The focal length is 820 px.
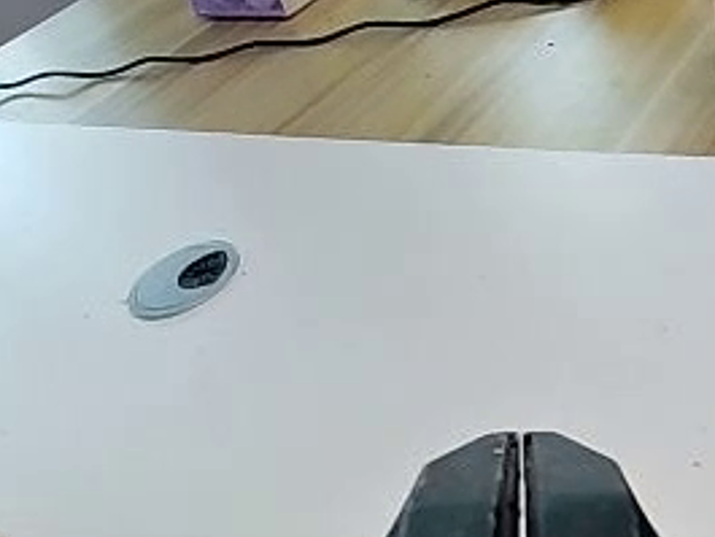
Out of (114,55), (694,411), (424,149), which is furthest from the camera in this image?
(114,55)

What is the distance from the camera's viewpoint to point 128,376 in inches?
15.83

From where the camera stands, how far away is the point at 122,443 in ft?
1.18

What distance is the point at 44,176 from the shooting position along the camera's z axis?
0.65 m

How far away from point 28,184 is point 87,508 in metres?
0.36

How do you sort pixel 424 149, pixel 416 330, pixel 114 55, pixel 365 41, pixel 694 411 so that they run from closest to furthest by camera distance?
pixel 694 411, pixel 416 330, pixel 424 149, pixel 365 41, pixel 114 55

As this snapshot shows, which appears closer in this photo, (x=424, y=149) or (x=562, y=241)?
(x=562, y=241)

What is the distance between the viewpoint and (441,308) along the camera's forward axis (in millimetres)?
351

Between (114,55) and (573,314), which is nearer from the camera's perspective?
(573,314)

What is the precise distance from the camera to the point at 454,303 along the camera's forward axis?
351mm

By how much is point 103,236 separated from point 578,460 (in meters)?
0.49

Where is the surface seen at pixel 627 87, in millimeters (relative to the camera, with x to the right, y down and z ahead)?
(153, -102, 474)

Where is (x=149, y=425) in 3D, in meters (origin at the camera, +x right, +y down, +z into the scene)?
(-0.087, 0.067, 0.364)

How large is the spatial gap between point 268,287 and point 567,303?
0.518ft

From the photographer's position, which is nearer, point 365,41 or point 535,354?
point 535,354

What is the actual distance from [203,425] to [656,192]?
0.22 metres

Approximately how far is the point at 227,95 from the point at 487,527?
64.9 cm

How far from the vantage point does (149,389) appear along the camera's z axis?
1.263 ft

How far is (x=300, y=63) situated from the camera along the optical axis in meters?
0.69

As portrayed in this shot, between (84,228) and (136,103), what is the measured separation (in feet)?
0.73

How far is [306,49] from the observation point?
71.2 centimetres

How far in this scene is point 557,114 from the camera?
481 mm

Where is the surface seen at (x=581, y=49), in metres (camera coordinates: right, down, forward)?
(0.141, -0.135, 0.532)
